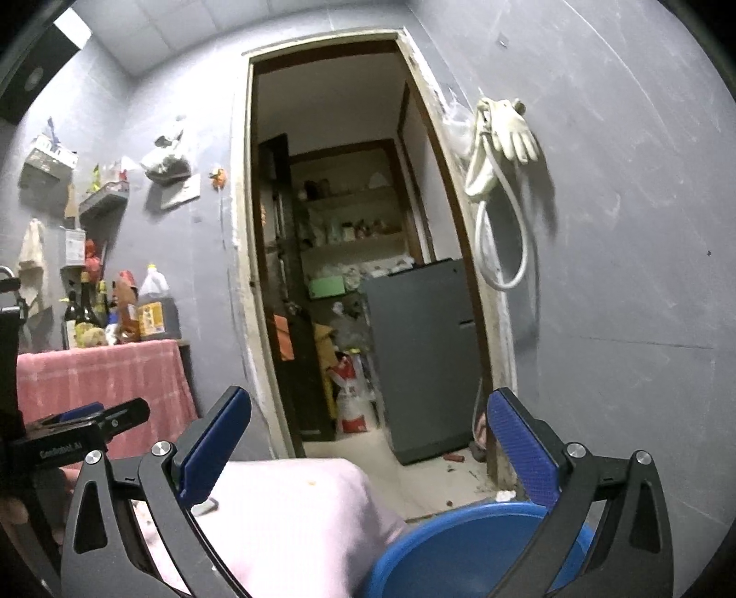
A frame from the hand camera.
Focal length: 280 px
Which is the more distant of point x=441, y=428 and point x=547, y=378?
Point x=441, y=428
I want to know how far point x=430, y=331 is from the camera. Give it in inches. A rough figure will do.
Around 45 inches
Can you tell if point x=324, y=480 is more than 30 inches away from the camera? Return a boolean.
False
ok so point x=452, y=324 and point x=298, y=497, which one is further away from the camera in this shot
Point x=452, y=324
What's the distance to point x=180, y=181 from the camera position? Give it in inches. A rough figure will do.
Around 30 inches
